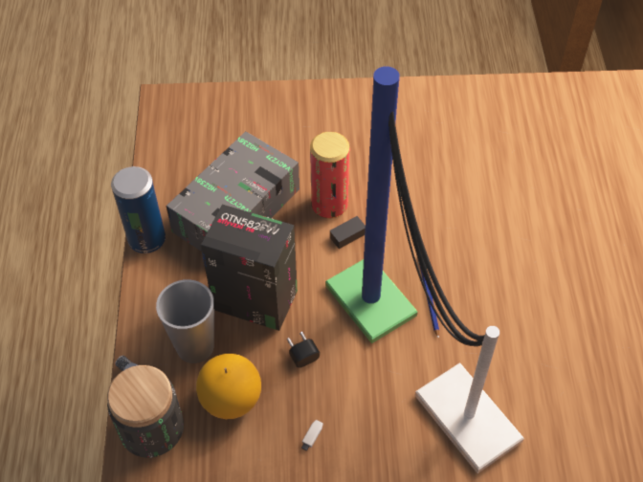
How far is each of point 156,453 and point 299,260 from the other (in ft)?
1.097

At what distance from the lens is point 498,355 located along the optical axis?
1.234m

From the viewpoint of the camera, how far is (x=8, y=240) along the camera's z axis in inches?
98.58

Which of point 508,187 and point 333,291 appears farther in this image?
point 508,187

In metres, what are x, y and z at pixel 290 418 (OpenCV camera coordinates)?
(-0.039, 0.222, 1.185)

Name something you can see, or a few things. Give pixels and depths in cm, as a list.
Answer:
- jar [144,411]: 108.1 cm
- plug [312,435]: 116.3 cm
- can [329,174]: 127.5 cm

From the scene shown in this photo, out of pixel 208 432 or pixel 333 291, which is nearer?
pixel 208 432

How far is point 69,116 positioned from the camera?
2.755m

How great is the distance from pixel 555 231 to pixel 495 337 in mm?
396

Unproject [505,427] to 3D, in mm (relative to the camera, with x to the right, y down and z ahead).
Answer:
(226, 229, 1159)

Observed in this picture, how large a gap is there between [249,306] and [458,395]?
29.0cm

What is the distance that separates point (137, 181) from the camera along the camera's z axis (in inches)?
48.50

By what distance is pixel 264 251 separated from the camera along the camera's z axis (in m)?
1.143

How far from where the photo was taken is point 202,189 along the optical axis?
4.308 ft

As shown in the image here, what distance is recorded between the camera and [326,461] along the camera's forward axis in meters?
1.152

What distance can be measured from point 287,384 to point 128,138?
1647 millimetres

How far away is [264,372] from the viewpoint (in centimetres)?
122.2

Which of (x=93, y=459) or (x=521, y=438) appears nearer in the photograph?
(x=521, y=438)
